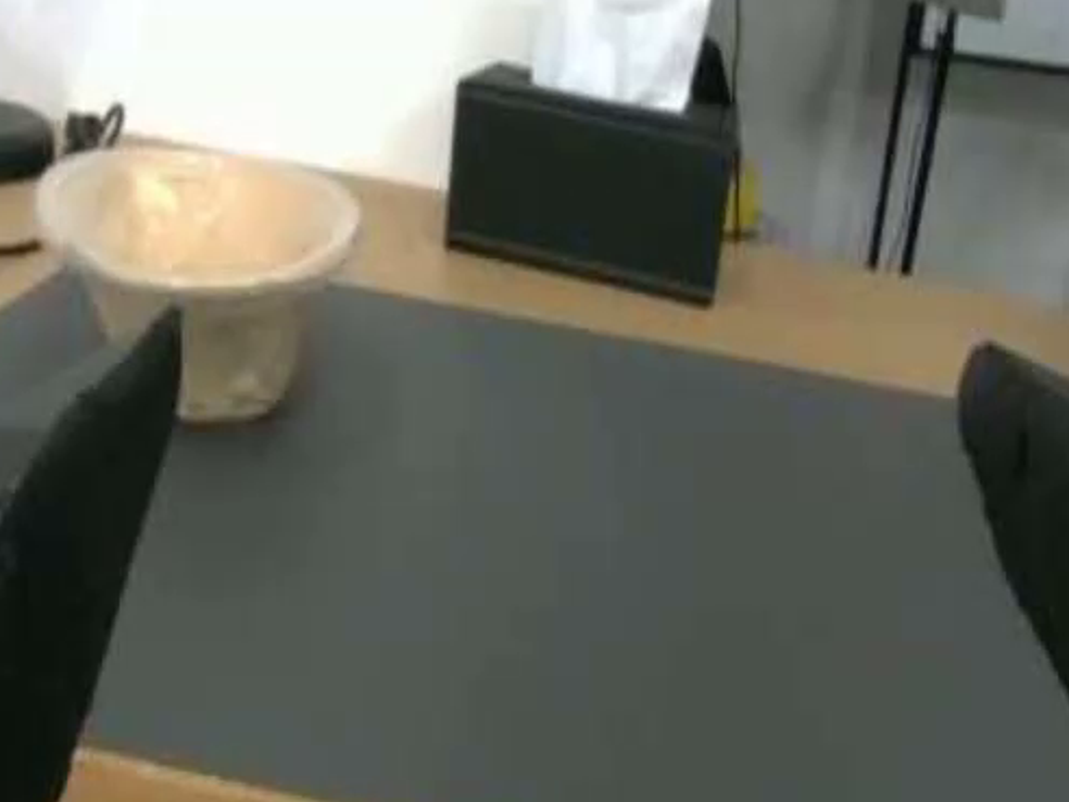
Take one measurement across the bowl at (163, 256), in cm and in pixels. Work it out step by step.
Actual size ≈ 13.5 cm
Opposite edges: (36, 198), (303, 320)
Size in the image = √((303 − 36)² + (320 − 198)²) = 294 px
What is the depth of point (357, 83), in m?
0.94
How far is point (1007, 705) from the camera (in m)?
0.40
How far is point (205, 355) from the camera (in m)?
0.46
